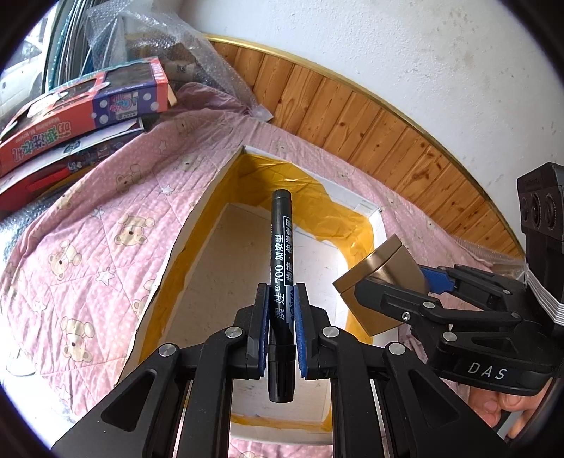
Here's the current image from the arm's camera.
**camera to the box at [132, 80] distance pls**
About 0.290 m.

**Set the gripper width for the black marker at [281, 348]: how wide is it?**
About 0.013 m.

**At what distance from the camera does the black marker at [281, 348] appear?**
About 0.101 m.

